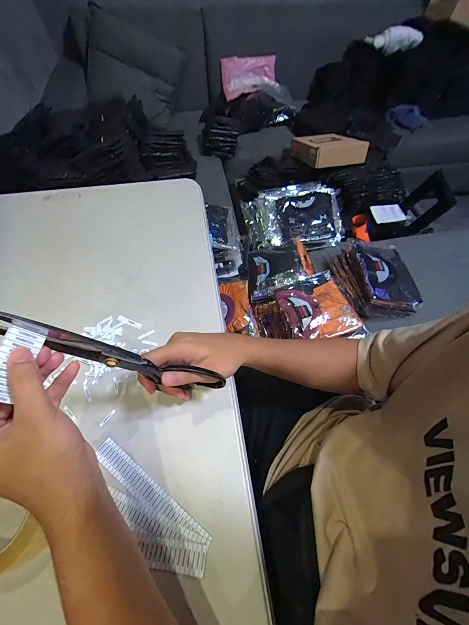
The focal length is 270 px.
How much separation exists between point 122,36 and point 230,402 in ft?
5.260

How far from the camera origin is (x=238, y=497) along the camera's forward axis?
32.2cm

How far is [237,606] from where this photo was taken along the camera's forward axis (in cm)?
27.3

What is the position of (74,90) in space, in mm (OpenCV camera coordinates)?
(-736, -1019, 1220)

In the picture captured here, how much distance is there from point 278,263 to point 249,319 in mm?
201

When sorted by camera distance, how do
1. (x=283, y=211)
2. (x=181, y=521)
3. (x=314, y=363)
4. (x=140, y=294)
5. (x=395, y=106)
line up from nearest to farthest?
(x=181, y=521), (x=314, y=363), (x=140, y=294), (x=283, y=211), (x=395, y=106)

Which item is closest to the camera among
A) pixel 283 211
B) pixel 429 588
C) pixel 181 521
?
pixel 429 588

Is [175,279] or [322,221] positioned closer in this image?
[175,279]

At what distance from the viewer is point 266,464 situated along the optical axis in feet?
1.540

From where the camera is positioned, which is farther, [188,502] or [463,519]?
[188,502]

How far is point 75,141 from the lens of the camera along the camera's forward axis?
2.559 feet

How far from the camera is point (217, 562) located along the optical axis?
289mm

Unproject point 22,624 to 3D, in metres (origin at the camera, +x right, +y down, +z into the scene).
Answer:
(-0.233, 0.343, 0.293)

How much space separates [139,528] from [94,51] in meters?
1.723

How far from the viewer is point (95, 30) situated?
113.0cm

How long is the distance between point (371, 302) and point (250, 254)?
0.397 meters

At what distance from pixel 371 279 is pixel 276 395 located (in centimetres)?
49.4

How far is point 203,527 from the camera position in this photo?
0.305 meters

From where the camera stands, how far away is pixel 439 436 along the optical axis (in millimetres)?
293

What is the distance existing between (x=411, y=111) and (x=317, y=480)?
73.25 inches

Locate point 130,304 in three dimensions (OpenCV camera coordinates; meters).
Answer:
(-0.181, -0.014, 0.460)

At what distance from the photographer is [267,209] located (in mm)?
978

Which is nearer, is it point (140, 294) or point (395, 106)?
point (140, 294)
